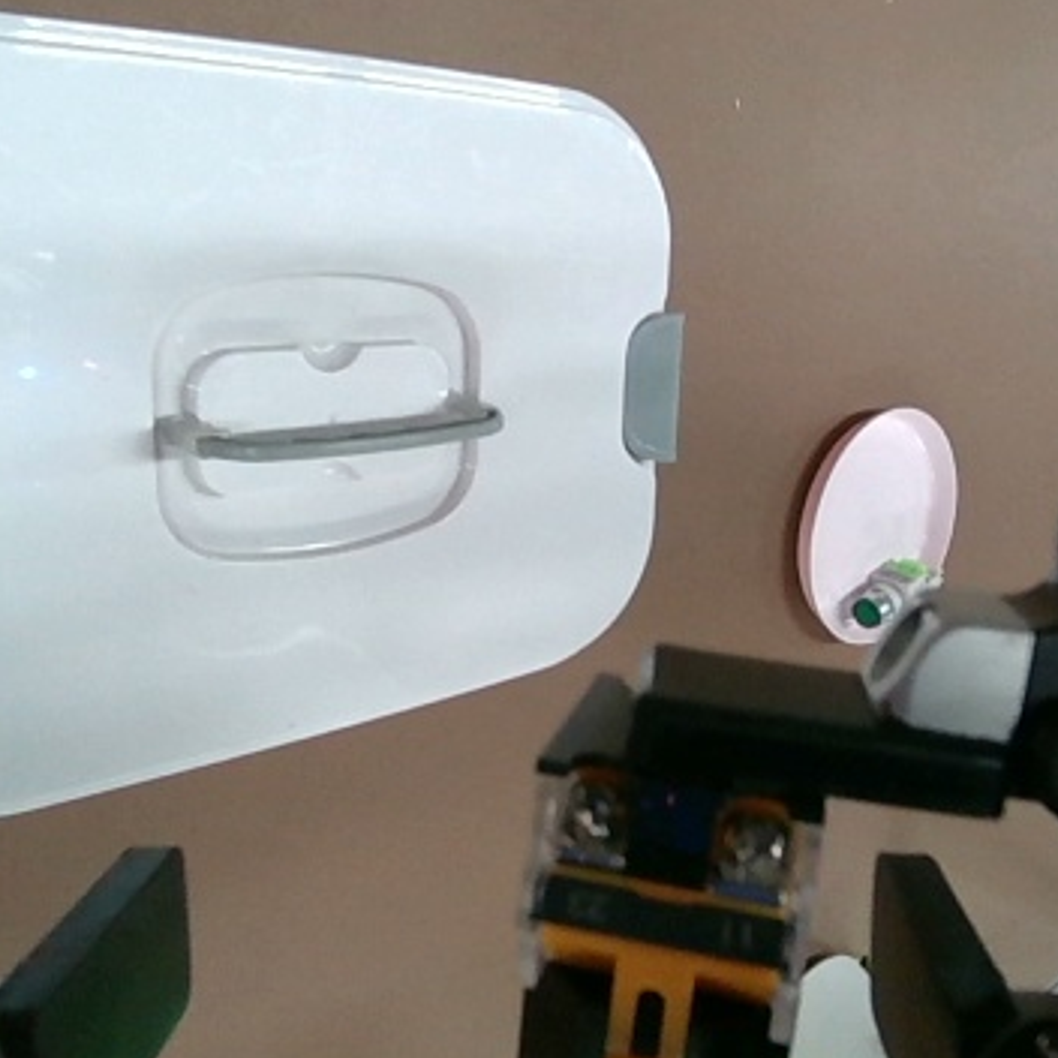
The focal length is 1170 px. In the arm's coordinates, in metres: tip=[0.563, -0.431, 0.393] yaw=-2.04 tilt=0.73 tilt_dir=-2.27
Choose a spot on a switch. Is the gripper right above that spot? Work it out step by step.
Switch: pixel (668, 960)
Going straight down, the gripper lands at: (528, 916)
Error right in the picture ≈ 0.010 m
Error up in the picture ≈ -0.003 m
Picture right, in the arm's axes = (cos(yaw), sin(yaw)) = (cos(-2.04), sin(-2.04)) = (-0.452, -0.892)
Picture up, in the arm's axes = (-sin(yaw), cos(yaw)) = (0.892, -0.452)
Move = error right * picture right + error up * picture up = 0.010 * (-0.452, -0.892) + (-0.003) * (0.892, -0.452) = (-0.007, -0.008) m
New position = tip + move = (0.563, -0.431) + (-0.007, -0.008) = (0.556, -0.439) m
Length of the move = sqrt((-0.007)^2 + (-0.008)^2) = 0.011 m
Lined up (within 0.02 m)? 0.011 < 0.02, so yes
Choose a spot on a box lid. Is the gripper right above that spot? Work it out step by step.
Box lid: pixel (205, 407)
Going straight down, the gripper lands at: (528, 916)
Error right in the picture ≈ 0.060 m, ignoring height (the point only appears left of the landing spot because of the viewpoint)
Error up in the picture ≈ 0.034 m
Picture right, in the arm's axes = (cos(yaw), sin(yaw)) = (cos(-2.04), sin(-2.04)) = (-0.452, -0.892)
Picture up, in the arm's axes = (-sin(yaw), cos(yaw)) = (0.892, -0.452)
Move = error right * picture right + error up * picture up = 0.060 * (-0.452, -0.892) + 0.034 * (0.892, -0.452) = (0.003, -0.069) m
New position = tip + move = (0.563, -0.431) + (0.003, -0.069) = (0.566, -0.500) m
Length of the move = sqrt(0.003^2 + (-0.069)^2) = 0.069 m
Lined up (within 0.02 m)? 0.069 >= 0.02, so no
